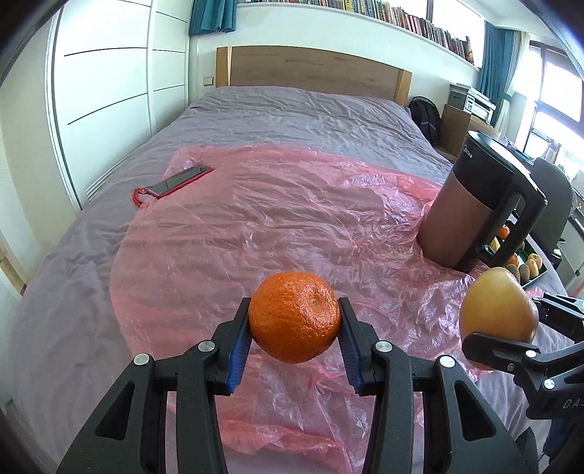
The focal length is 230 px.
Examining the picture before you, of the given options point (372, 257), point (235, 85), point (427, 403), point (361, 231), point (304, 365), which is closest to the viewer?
point (427, 403)

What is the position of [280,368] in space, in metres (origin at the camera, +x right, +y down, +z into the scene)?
(-0.012, 0.120, 0.197)

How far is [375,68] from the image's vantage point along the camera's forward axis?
1.260 m

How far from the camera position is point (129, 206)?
376 millimetres

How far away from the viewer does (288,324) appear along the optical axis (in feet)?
0.285

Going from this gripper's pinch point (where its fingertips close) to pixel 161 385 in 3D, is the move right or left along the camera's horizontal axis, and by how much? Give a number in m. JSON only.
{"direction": "left", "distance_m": 0.049}

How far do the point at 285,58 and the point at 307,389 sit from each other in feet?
6.167

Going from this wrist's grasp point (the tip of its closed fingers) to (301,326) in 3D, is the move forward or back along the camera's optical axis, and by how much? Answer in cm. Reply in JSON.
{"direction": "back", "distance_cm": 4.3}

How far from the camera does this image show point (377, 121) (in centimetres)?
111.5

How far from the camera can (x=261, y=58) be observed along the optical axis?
1.235 m

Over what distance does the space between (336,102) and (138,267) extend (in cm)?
139.3

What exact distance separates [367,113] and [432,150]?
0.460m

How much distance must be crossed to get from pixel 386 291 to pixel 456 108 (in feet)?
6.826

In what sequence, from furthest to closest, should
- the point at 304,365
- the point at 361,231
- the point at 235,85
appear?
the point at 235,85
the point at 361,231
the point at 304,365

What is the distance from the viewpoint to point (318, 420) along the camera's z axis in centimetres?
15.9

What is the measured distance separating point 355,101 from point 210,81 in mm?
1170

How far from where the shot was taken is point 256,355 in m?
0.206

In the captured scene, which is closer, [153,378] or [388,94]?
[153,378]

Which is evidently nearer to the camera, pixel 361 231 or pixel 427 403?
pixel 427 403

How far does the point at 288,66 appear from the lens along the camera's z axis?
1.290 m

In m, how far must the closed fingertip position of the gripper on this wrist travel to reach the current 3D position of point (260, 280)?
0.154

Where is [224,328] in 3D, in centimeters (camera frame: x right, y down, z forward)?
(-3.0, 3.6, 9.0)

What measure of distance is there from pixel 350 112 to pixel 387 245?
1133 mm

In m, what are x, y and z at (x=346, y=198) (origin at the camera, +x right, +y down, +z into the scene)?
(0.103, -0.092, 0.419)

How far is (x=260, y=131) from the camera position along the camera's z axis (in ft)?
2.402

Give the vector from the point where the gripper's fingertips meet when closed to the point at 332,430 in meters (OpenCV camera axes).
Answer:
(0.036, 0.134, 0.021)

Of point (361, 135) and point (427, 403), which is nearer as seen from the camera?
point (427, 403)
